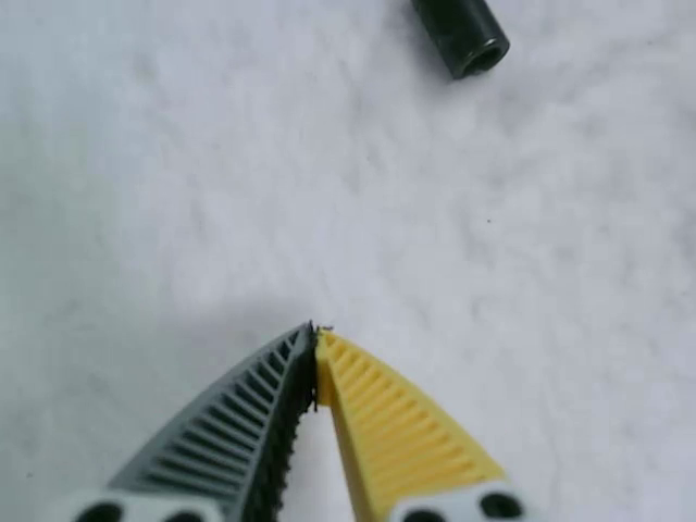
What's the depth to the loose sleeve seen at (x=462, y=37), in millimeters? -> It's roughly 134 millimeters from the lens.
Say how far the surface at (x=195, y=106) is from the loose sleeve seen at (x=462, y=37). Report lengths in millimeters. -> About 81 millimeters, straight-line.
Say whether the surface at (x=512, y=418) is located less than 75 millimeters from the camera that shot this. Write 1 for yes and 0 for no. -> 0
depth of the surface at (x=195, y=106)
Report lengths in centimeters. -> That's 15.0 centimeters.
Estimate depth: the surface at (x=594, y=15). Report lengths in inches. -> About 5.7 inches.
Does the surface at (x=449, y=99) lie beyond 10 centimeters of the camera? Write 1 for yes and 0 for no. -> 1
